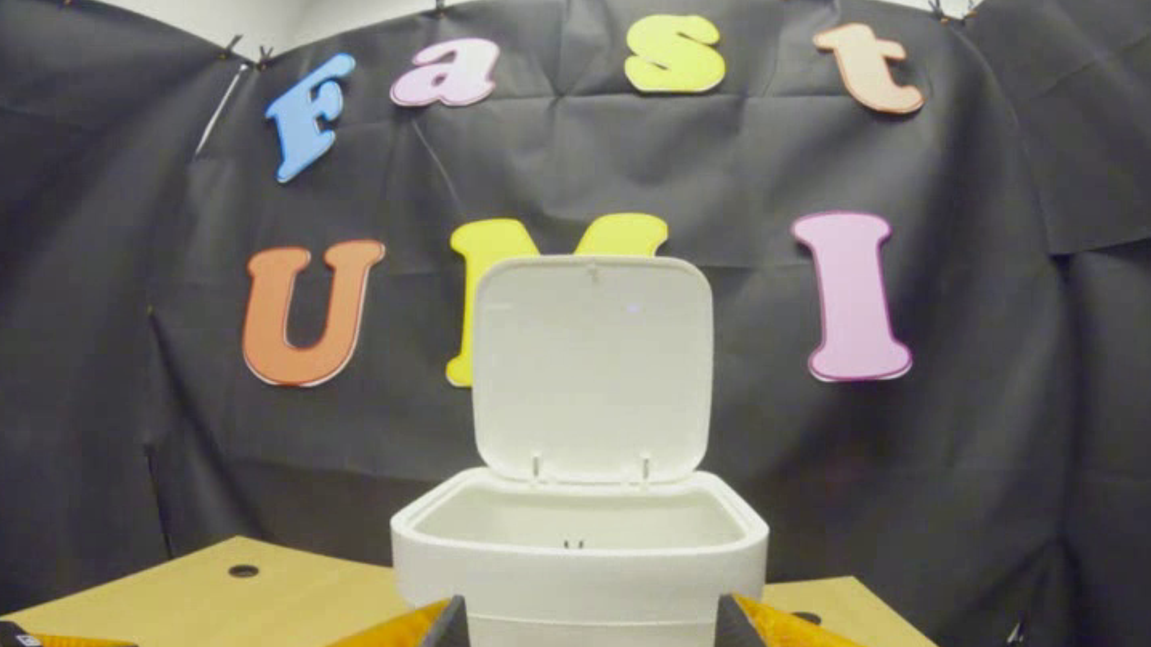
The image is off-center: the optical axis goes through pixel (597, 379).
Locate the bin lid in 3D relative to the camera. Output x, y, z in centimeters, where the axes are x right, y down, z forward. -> [-0.6, -5.4, 39.9]
